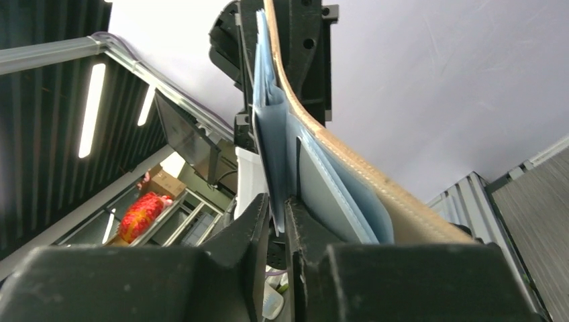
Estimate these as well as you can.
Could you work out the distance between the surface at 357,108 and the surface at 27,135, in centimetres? 276.6 centimetres
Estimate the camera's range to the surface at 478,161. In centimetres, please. 62.9 centimetres
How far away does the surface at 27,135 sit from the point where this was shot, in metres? 2.311 metres
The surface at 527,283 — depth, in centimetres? 40.7 centimetres
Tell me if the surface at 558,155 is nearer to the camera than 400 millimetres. nope
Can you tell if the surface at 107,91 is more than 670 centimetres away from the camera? nope
